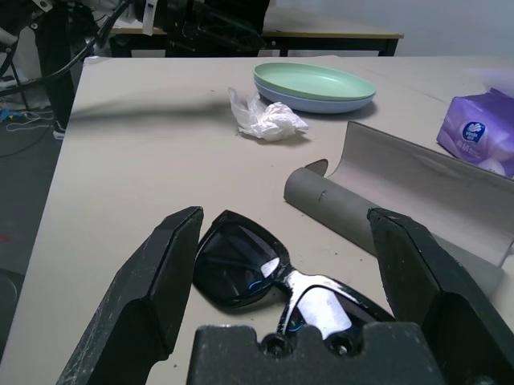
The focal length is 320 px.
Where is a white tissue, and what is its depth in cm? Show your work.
Pixel: (274, 122)
Endpoints: (231, 107), (297, 129)
Size in the image = sqrt((297 - 231)^2 + (129 - 107)^2) = 70 px
Actual size ≈ 7.8 cm
Distance from the camera = focal length * actual size / size in the image = 320 * 7.8 / 70 = 35.7 cm
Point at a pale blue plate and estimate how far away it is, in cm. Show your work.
Pixel: (303, 104)
Endpoints: (260, 94), (364, 106)
Size in the image = sqrt((364 - 260)^2 + (106 - 94)^2) = 105 px
Actual size ≈ 14.8 cm
Distance from the camera = focal length * actual size / size in the image = 320 * 14.8 / 105 = 45.1 cm
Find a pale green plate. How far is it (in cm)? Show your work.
Pixel: (295, 79)
Endpoints: (254, 72), (374, 92)
Size in the image = sqrt((374 - 254)^2 + (92 - 72)^2) = 122 px
Actual size ≈ 18.4 cm
Distance from the camera = focal length * actual size / size in the image = 320 * 18.4 / 122 = 48.3 cm
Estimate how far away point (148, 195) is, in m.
0.251
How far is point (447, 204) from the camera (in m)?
0.247
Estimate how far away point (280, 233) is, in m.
0.229
